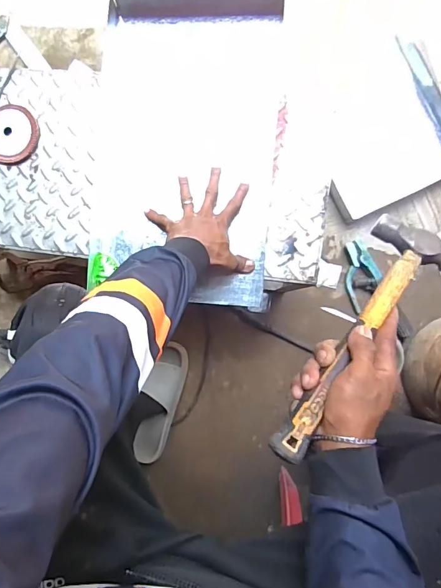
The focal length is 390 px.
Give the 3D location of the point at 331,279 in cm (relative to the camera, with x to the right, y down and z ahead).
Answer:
(24.1, -3.1, 91.6)

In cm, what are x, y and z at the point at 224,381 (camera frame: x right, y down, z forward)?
(0.2, 20.2, 89.6)

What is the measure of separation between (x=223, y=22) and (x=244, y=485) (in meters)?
0.90

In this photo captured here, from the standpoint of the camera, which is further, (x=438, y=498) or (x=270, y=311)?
(x=270, y=311)

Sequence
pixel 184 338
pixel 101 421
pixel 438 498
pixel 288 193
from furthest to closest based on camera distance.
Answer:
pixel 184 338, pixel 288 193, pixel 438 498, pixel 101 421

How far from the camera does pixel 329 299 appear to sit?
89.1cm

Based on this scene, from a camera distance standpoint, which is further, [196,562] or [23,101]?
[23,101]

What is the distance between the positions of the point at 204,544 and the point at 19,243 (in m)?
0.52

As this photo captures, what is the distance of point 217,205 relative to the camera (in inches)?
24.43

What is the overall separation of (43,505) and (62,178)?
1.793 feet

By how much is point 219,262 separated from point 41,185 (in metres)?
0.34

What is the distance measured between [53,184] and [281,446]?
1.712ft

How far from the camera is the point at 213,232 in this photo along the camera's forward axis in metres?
0.52

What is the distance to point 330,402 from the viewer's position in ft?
1.29

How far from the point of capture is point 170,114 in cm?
62.4

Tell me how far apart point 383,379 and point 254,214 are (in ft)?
1.02

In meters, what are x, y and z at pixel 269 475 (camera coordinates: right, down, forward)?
(0.103, 0.405, 0.882)

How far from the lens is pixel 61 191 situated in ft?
2.02

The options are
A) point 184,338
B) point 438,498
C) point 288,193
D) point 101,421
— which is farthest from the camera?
point 184,338

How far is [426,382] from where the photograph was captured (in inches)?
30.63

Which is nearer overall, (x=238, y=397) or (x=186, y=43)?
(x=186, y=43)

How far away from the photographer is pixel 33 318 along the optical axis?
37.3cm

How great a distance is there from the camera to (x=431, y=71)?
0.93 m
